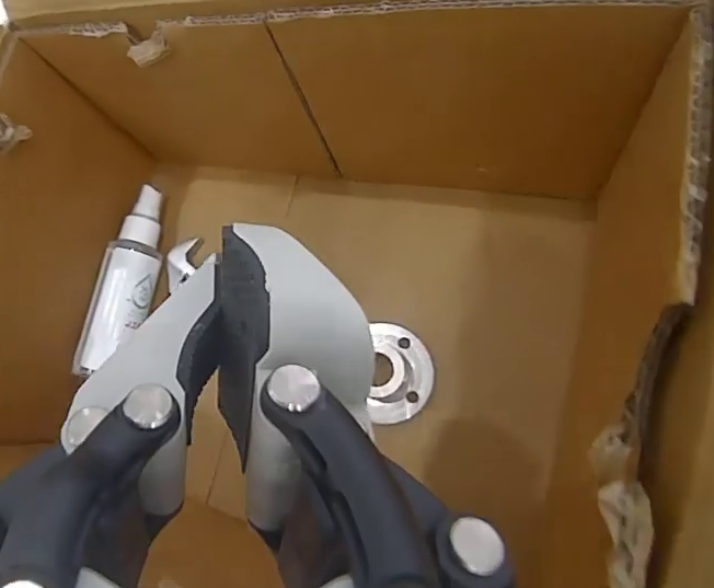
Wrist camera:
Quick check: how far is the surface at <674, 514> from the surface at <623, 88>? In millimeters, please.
about 145 mm
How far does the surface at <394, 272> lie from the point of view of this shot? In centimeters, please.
about 32.0 cm
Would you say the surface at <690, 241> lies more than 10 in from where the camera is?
no
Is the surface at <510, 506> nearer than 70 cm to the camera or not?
yes
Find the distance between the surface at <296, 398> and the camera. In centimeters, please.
about 8.6 cm
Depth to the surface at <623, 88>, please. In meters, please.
about 0.209 m
